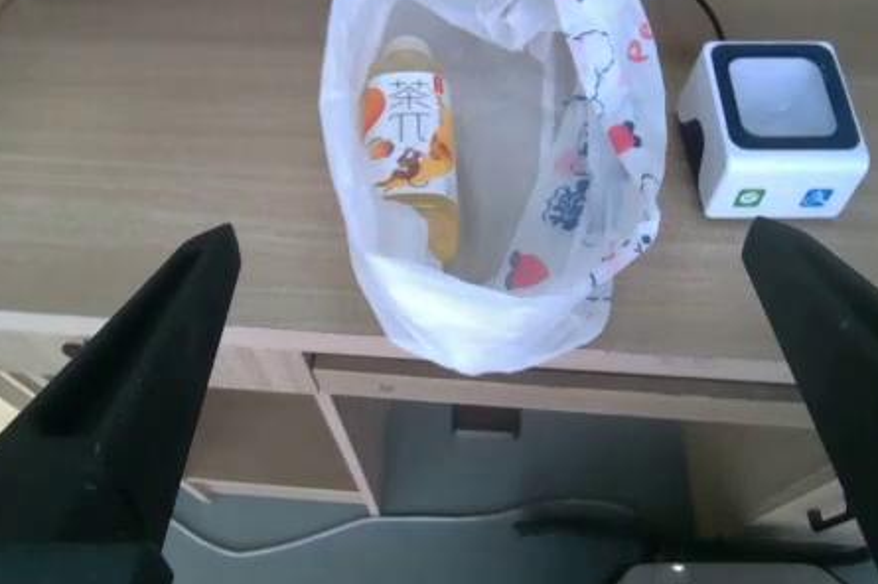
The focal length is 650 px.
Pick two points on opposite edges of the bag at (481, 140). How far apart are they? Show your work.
Physical size ≈ 21.2 cm
Edge pixels: (326, 140), (665, 140)
Size in pixels = 665 - 326 = 339 px
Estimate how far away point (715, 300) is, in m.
0.425
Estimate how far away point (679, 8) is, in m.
0.589
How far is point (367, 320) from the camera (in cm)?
41.6
